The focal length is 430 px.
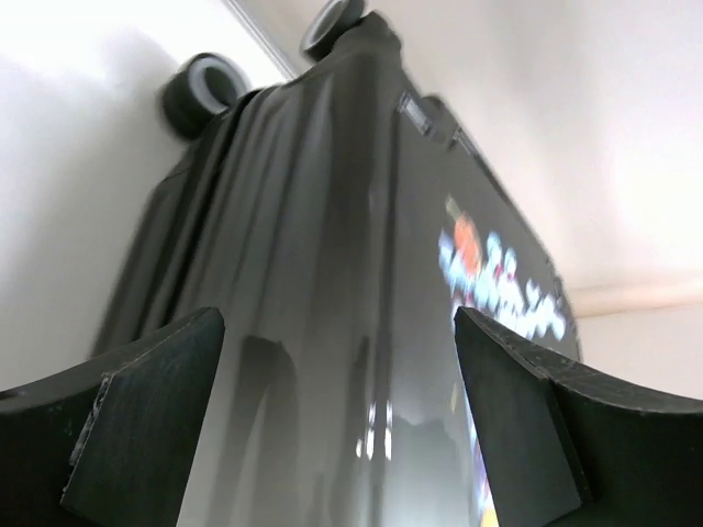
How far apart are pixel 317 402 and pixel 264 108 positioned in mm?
167

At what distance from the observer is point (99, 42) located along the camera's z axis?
295 mm

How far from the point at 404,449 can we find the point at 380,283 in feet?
0.201

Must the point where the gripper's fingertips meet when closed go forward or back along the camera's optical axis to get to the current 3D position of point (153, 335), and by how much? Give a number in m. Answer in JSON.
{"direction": "back", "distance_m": 0.039}

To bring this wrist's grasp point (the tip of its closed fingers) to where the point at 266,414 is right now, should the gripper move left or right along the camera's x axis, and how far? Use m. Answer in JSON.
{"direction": "left", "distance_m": 0.026}

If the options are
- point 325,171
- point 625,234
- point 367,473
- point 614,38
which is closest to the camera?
point 367,473

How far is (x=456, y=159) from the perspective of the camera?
267 mm

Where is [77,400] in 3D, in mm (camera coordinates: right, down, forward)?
(-47, 23, 71)

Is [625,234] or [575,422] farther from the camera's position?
[625,234]

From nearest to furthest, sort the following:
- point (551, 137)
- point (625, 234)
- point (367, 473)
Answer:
point (367, 473)
point (551, 137)
point (625, 234)

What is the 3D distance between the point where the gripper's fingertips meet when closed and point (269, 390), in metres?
0.038

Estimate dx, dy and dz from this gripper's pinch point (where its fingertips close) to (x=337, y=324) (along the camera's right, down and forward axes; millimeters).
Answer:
(-1, 5, 4)

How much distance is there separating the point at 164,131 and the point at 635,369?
2.955 ft

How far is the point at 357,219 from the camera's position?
0.565ft

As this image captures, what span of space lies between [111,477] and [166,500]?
0.030m

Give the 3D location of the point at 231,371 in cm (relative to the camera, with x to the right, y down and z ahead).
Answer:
(-4.8, 4.1, 16.3)

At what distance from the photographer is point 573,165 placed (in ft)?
1.912

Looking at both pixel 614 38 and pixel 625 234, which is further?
pixel 625 234

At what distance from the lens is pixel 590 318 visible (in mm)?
917

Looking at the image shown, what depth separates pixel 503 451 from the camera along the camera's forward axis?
10.2 centimetres

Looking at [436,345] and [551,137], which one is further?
[551,137]

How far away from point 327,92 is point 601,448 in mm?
190

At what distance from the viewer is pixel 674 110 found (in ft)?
1.593

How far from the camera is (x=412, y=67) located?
489 millimetres

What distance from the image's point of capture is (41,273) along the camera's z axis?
0.242 meters

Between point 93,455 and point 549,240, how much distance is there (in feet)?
2.570

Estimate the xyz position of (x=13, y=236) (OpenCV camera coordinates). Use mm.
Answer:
(-191, -15, 233)
